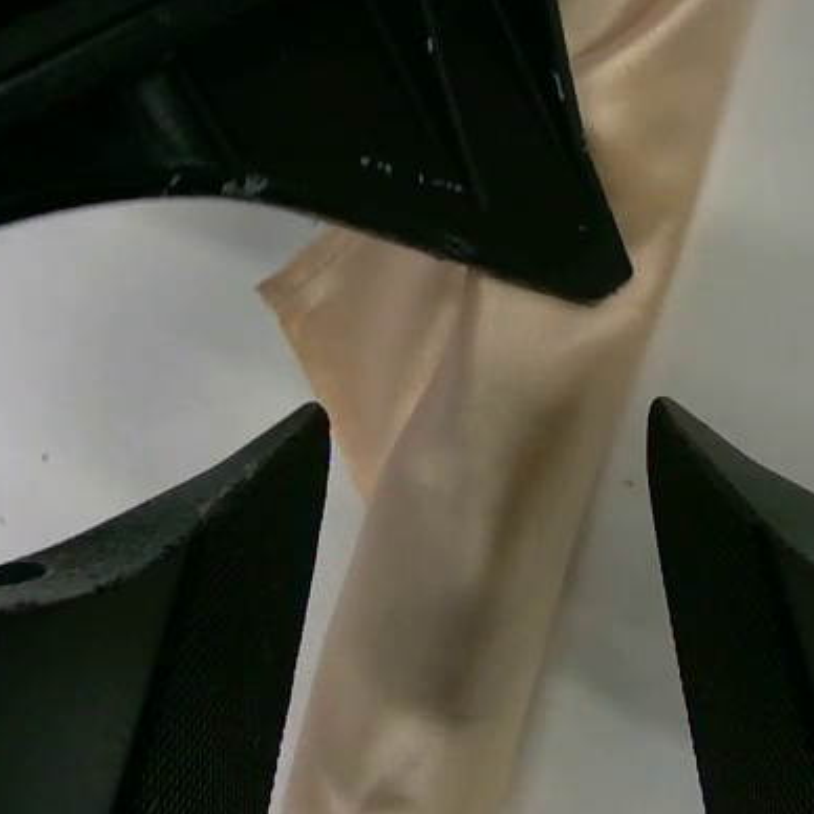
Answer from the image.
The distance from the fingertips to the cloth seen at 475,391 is 0.9 in.
